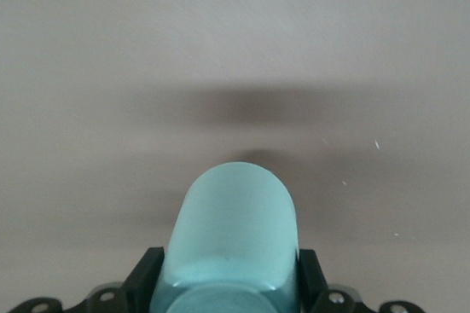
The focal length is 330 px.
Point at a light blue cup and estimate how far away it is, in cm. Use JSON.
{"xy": [225, 294], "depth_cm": 11.6}
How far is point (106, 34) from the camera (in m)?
0.236
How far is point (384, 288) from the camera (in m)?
0.284
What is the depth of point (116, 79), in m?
0.243
